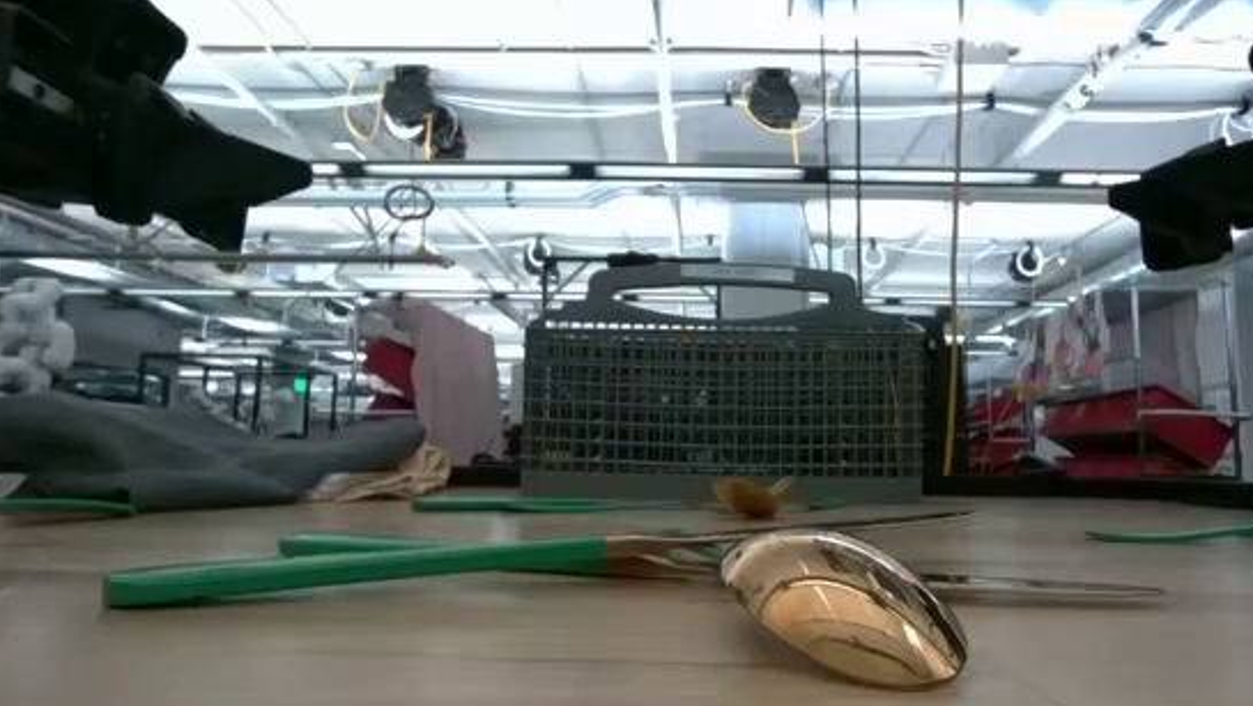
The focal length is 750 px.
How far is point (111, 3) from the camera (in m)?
0.359
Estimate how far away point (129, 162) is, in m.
0.350
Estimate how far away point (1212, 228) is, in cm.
37.8
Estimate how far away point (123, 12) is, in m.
0.367
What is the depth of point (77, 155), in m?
0.344
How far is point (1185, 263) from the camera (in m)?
0.419
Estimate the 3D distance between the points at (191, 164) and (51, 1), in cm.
9.8
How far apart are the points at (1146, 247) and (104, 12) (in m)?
0.567
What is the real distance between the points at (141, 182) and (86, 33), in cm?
7.7
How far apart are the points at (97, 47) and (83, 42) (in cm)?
0.6
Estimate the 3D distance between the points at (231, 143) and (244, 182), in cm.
2.0
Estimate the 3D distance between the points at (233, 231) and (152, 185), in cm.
11.2
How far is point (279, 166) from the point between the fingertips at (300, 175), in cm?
1.0
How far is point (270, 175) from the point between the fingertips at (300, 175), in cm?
1.4
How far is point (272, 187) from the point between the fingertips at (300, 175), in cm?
1.4
